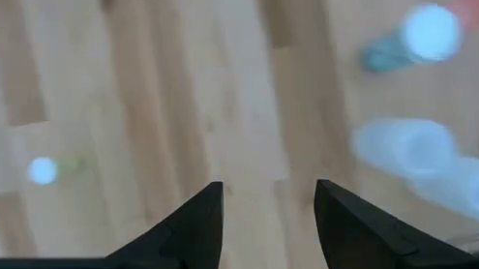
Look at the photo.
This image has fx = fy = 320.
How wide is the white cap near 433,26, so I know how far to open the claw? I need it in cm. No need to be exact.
3 centimeters.

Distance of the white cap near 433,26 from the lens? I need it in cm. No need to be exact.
15 centimeters.

